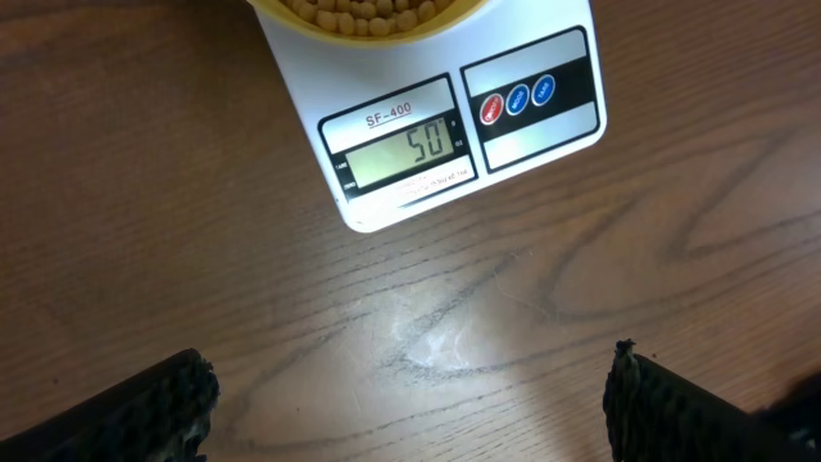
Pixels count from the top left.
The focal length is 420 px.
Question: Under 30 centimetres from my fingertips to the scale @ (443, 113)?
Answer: yes

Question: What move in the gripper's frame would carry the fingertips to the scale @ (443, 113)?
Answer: 1.5 centimetres right; 3.4 centimetres up; 13.8 centimetres forward

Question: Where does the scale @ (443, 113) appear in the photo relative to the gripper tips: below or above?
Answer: above

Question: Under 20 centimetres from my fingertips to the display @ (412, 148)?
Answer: yes

